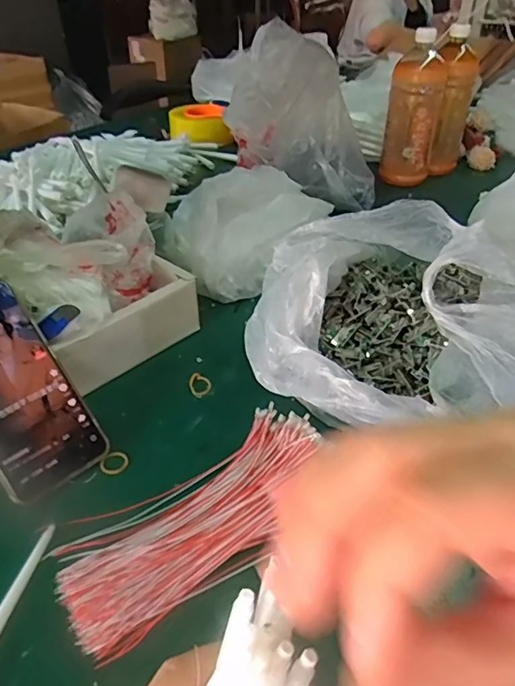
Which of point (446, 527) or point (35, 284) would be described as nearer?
point (446, 527)

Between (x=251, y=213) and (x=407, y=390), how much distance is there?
1.001 feet

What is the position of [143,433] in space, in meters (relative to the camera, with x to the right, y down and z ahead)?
(-0.096, 0.077, 0.434)

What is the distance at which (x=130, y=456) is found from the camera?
414mm

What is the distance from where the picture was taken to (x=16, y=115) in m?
1.404

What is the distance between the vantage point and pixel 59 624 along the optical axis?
1.010 ft

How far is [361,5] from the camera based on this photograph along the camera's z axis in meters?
2.392

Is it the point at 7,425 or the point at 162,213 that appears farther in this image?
the point at 162,213

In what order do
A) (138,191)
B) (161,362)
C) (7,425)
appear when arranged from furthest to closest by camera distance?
(138,191) > (161,362) > (7,425)

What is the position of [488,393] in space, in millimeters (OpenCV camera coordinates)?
(188, 41, 418)

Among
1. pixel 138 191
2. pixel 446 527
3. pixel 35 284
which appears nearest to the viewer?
pixel 446 527

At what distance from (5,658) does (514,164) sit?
1.088 m

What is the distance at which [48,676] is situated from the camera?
28.7cm

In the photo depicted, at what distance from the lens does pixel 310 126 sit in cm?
74.4

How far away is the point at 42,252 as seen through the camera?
465 millimetres

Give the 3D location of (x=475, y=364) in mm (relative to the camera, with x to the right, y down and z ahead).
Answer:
(182, 18, 430)

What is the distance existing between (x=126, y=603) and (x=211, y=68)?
44.43 inches

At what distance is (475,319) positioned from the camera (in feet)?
1.497

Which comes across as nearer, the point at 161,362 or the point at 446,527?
the point at 446,527

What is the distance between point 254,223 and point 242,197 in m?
0.034

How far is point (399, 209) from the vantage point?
48.7 cm

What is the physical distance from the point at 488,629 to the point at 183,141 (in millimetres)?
1012

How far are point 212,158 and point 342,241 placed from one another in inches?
23.31
